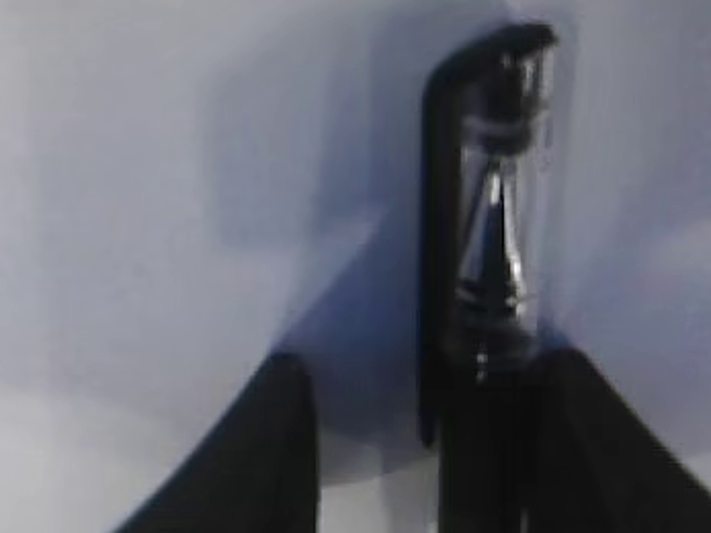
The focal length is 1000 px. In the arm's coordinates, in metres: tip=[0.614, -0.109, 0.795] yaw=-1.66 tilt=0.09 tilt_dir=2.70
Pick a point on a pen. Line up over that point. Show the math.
Pen: pixel (494, 234)
Going straight down, the gripper lands at: (416, 383)
Gap right in the image ~ 0.008 m
Gap up in the image ~ 0.025 m
Image right, in the arm's axes = (cos(yaw), sin(yaw)) = (cos(-1.66), sin(-1.66)) = (-0.089, -0.996)
Image up, in the arm's axes = (-sin(yaw), cos(yaw)) = (0.996, -0.089)
Move = gap right * image right + gap up * image up = 0.008 * (-0.089, -0.996) + 0.025 * (0.996, -0.089) = (0.024, -0.010) m
Goal = tip + move = (0.614, -0.109) + (0.024, -0.010) = (0.638, -0.119) m
Length of the move = sqrt(0.024**2 + (-0.010)**2) = 0.026 m
Lined up before the move (within 0.02 m)? 0.026 >= 0.02, so no
